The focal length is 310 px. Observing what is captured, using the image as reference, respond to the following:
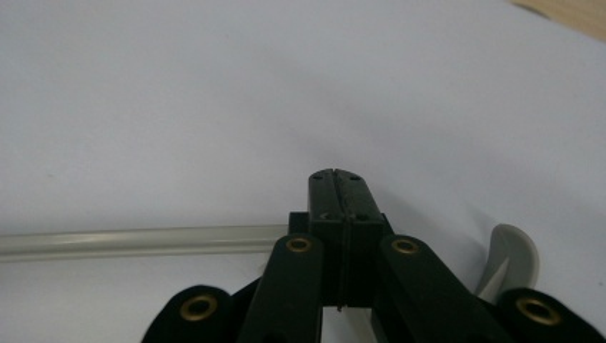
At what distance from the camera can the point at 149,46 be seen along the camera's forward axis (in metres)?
0.184

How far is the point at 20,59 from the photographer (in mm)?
181

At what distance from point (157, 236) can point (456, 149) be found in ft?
0.485

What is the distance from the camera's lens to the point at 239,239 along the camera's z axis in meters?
0.130

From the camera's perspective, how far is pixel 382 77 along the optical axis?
17.3 centimetres

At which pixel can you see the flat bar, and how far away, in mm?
[142,240], 135 mm

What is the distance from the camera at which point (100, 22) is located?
7.60 inches

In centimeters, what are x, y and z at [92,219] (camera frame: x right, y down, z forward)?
(-9.7, 2.2, 14.3)

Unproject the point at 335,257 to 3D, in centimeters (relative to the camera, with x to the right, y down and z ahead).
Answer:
(0.8, 2.2, 7.8)

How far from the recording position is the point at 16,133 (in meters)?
0.161

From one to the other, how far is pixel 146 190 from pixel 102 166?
2.8 centimetres

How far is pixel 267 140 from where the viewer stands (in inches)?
6.22

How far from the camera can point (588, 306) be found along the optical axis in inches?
4.99

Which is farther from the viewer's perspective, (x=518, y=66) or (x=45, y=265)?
(x=518, y=66)

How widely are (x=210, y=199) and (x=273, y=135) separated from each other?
0.045m

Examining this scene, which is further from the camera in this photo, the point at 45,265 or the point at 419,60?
the point at 419,60

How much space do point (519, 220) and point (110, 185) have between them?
0.193m

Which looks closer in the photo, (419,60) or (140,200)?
(140,200)
